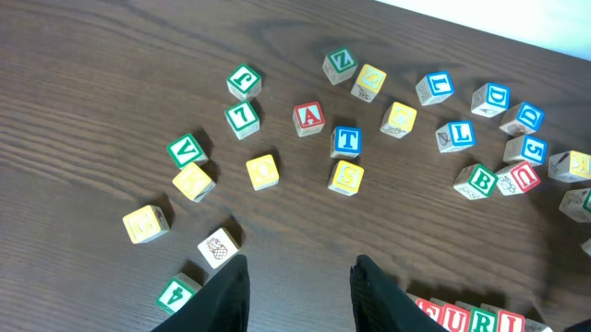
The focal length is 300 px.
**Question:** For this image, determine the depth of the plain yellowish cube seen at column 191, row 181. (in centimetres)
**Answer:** ~31.7 cm

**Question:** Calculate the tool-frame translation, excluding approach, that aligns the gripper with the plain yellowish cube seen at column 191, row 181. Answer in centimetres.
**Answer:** 11.2 cm left and 8.2 cm down

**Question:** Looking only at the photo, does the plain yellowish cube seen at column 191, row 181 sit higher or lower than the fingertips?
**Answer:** higher

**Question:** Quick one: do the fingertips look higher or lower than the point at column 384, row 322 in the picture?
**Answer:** higher

